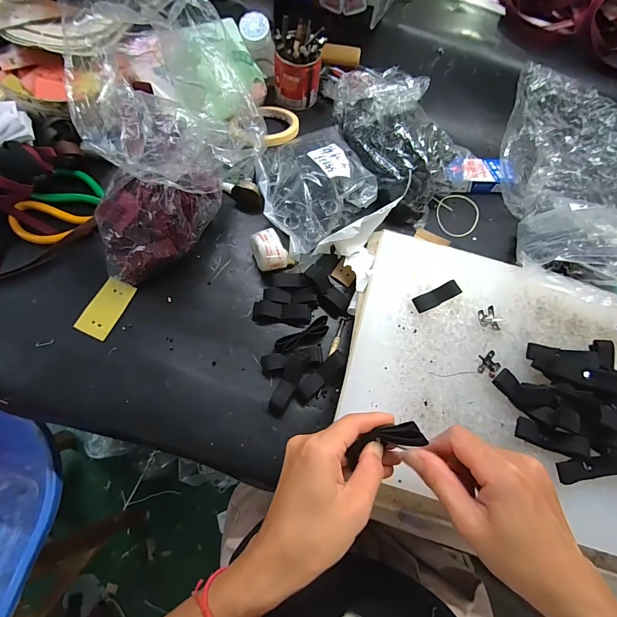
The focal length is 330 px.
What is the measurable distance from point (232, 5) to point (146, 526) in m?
1.131

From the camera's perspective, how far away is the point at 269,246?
0.372 m

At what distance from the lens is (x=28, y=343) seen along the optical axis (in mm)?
350

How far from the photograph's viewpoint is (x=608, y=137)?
0.439 m

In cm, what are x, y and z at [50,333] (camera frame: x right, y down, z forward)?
(-27.5, 2.7, 35.6)

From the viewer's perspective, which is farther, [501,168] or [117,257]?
[501,168]

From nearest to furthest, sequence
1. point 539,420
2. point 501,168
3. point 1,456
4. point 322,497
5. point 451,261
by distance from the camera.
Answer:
point 322,497
point 539,420
point 451,261
point 501,168
point 1,456

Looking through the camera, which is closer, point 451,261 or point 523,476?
point 523,476

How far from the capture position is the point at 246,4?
0.429 m

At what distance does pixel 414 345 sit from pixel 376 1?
1.480 feet

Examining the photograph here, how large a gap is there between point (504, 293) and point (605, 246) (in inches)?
3.71

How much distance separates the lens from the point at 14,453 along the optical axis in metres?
0.531

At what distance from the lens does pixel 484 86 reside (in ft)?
1.611

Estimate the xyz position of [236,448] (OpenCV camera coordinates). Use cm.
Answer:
(-7.2, 14.0, 33.3)

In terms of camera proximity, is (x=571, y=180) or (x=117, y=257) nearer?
(x=117, y=257)

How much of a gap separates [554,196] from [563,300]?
0.183 metres

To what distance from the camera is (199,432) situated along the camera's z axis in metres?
0.338

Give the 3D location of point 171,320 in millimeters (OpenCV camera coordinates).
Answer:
(-154, 14, 374)

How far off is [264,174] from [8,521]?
648 millimetres

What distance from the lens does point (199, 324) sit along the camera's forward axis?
0.377 metres

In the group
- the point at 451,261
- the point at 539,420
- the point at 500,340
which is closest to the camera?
the point at 539,420

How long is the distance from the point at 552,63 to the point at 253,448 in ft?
2.135

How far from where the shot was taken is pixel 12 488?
528mm
